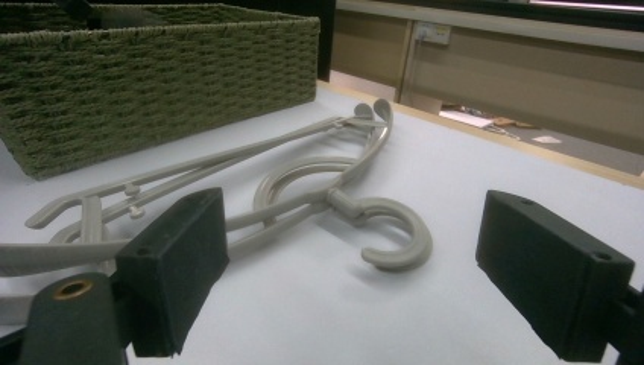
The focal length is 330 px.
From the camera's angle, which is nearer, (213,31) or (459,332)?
(459,332)

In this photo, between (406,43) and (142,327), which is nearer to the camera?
(142,327)

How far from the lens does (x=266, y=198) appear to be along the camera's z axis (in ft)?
0.865

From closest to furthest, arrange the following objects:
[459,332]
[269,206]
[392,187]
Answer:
[459,332], [269,206], [392,187]

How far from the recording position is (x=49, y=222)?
23.3 cm

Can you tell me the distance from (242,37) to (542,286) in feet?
1.327

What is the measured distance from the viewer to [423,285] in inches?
8.62

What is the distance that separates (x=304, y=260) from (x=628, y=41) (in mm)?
1096

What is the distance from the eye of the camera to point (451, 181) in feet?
1.101

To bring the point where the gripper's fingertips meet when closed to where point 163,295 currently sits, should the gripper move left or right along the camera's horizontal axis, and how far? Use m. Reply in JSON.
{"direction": "left", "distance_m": 0.040}

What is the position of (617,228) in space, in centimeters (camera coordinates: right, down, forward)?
(25.4, 4.0, 28.2)

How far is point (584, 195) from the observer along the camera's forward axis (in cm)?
32.6

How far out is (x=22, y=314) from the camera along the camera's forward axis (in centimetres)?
18.5

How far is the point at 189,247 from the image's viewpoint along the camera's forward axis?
7.5 cm

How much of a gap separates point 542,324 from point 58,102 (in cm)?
37.3

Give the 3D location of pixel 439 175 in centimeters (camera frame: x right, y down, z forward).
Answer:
(12.3, -0.7, 34.5)

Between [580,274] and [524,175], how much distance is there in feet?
1.085

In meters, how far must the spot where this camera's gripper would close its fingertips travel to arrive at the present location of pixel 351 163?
0.214

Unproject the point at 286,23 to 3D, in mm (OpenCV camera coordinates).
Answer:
(-47, -210, 435)

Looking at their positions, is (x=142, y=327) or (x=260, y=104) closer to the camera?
(x=142, y=327)

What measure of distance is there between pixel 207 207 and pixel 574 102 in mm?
1240

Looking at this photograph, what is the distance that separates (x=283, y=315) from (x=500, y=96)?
3.848 ft

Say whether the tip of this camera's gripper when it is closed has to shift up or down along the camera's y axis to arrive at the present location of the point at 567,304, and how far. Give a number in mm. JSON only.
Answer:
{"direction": "down", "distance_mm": 20}

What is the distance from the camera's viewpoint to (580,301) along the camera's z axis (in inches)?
2.71

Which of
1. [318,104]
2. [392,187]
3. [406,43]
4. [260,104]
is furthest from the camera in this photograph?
[406,43]

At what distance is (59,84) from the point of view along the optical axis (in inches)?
11.32

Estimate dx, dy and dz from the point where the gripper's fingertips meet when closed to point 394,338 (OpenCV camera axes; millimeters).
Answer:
(32, 81, 73)
